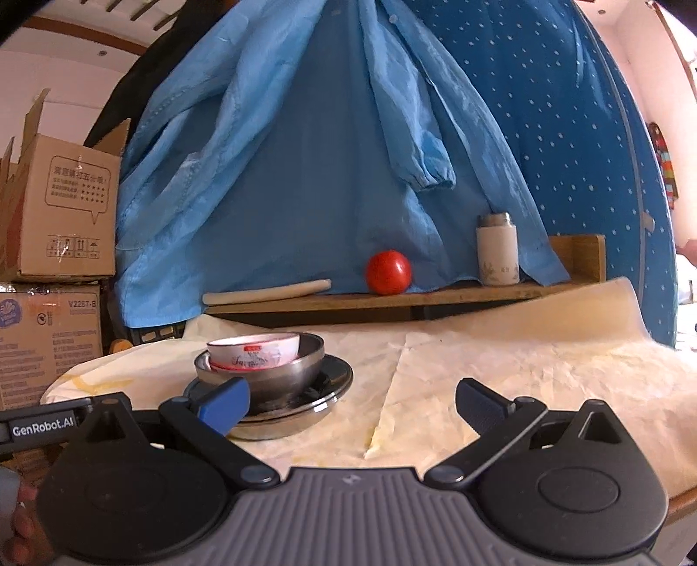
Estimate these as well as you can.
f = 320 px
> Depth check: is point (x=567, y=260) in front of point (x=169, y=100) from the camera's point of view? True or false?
false
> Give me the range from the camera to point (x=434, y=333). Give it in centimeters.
Depth: 47.4 cm.
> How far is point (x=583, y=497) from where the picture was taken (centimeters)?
That's 4.0 cm.
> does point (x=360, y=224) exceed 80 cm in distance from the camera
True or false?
false
